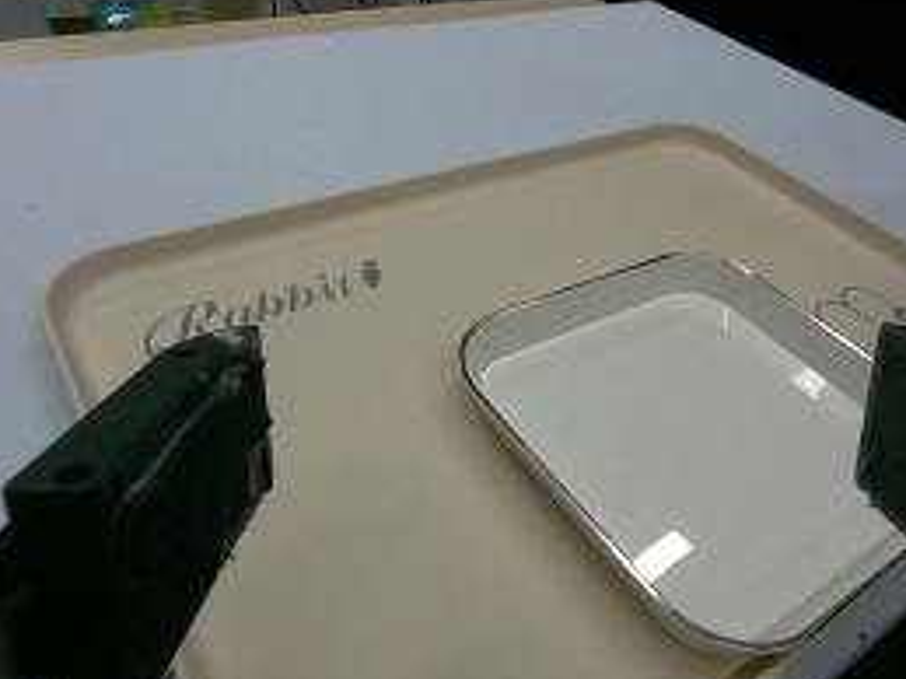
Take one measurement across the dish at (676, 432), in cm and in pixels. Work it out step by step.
Actual size ≈ 15.6 cm
Opposite edges: (590, 282), (855, 594)
Apparent size = √((855 − 590)² + (594 − 282)²) = 409 px
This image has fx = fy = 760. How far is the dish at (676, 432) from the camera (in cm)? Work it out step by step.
Depth = focal length × actual size ÷ apparent size = 760 × 15.6 ÷ 409 = 29.0 cm
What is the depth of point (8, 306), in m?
0.296
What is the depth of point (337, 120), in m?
0.447
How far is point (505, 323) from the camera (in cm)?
30.5
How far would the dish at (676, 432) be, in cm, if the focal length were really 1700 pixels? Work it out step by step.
Depth = focal length × actual size ÷ apparent size = 1700 × 15.6 ÷ 409 = 64.8 cm
